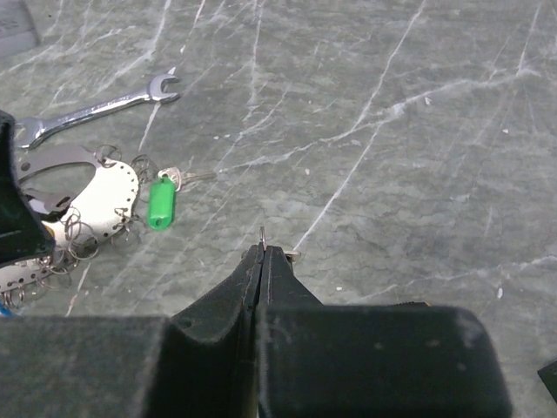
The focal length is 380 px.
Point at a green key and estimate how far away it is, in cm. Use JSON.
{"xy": [160, 211], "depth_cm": 33.3}
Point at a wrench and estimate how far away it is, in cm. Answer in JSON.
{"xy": [40, 128], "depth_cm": 37.1}
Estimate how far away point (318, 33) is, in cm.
40.1
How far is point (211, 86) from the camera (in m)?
0.38
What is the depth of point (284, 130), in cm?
36.1
